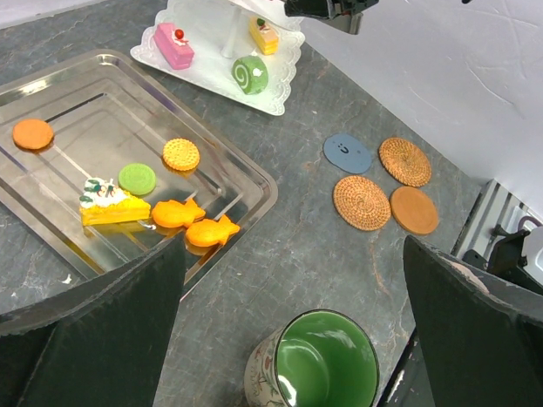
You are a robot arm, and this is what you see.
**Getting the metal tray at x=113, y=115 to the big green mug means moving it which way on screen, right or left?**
right

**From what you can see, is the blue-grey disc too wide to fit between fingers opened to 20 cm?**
no

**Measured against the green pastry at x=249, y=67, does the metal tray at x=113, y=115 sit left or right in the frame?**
left

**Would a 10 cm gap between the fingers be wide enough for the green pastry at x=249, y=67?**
yes

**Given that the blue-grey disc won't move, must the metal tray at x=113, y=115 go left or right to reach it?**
right

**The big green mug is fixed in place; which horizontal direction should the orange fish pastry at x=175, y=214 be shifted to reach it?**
right

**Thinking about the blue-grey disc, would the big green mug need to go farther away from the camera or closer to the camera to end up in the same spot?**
farther

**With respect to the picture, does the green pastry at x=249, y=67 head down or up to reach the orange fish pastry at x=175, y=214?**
down

